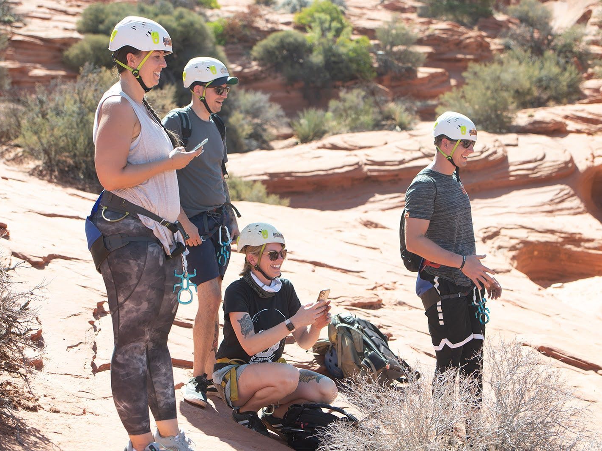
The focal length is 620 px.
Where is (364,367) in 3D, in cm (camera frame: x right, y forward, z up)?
(45, 435, -100)

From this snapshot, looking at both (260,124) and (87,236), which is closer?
(87,236)

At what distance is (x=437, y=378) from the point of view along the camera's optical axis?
3.22 metres

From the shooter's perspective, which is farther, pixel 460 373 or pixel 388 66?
pixel 388 66

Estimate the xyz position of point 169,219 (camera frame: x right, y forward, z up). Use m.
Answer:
(-0.61, 2.84, 0.03)

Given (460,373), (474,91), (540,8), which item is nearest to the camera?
(460,373)

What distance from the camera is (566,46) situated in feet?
76.2

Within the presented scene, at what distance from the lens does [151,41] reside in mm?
2715

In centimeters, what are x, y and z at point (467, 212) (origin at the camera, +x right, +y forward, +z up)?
(99, 367, 8)

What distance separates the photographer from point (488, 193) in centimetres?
1254

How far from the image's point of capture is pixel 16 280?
15.0ft

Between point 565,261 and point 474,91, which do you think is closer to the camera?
point 565,261

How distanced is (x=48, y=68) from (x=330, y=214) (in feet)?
37.7

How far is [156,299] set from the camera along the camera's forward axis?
8.86ft

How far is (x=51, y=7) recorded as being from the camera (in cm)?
2153

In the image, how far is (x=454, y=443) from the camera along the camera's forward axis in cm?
303

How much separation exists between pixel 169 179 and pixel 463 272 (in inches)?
66.7

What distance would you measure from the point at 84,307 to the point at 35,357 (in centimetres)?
115

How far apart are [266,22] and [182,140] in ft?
73.3

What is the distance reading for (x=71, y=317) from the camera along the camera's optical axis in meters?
4.41

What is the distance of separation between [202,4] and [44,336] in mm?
23664

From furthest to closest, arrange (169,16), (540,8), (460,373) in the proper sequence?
(540,8) → (169,16) → (460,373)

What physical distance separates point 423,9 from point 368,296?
25.9m
